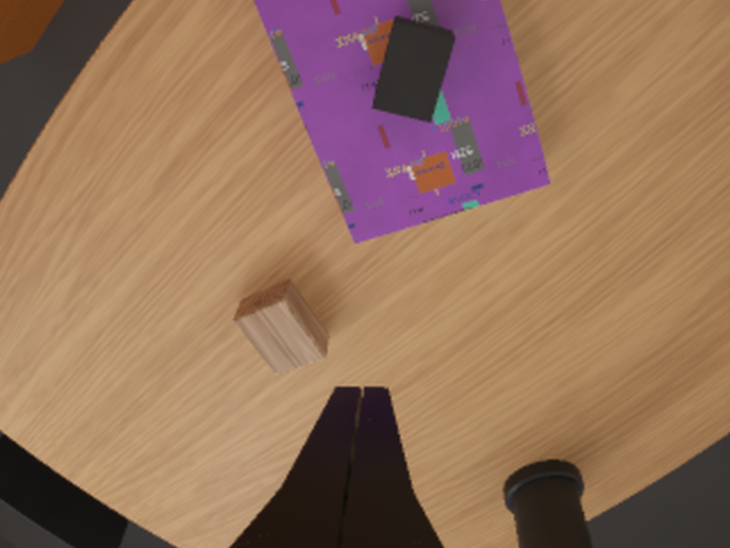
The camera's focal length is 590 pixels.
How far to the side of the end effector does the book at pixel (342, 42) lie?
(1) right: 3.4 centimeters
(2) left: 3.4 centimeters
(2)

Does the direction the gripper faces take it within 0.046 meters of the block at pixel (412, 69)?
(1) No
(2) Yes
(2)

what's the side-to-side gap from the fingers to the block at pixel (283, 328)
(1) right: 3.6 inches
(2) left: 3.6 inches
(2)

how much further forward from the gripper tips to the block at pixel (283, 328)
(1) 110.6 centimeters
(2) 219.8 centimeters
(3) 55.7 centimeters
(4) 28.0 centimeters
(4)

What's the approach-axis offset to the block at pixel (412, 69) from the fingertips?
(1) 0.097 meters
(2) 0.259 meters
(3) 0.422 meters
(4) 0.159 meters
(2)

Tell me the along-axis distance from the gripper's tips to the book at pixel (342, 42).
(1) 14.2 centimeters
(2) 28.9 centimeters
(2)

